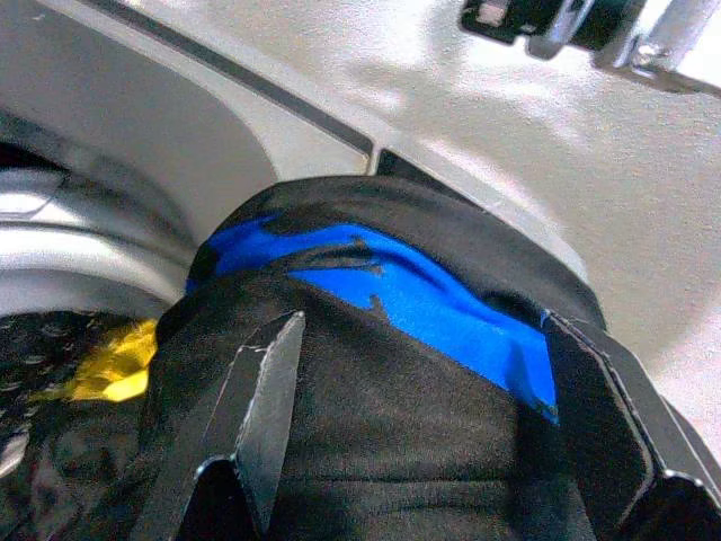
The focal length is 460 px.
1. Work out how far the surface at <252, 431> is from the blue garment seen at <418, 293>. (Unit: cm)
6.4 cm
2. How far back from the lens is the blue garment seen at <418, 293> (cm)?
12.5 cm
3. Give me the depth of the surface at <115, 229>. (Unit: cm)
29.4 cm
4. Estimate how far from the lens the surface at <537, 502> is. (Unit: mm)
96 mm
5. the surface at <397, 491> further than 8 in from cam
no
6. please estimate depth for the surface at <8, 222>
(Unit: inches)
11.7 in
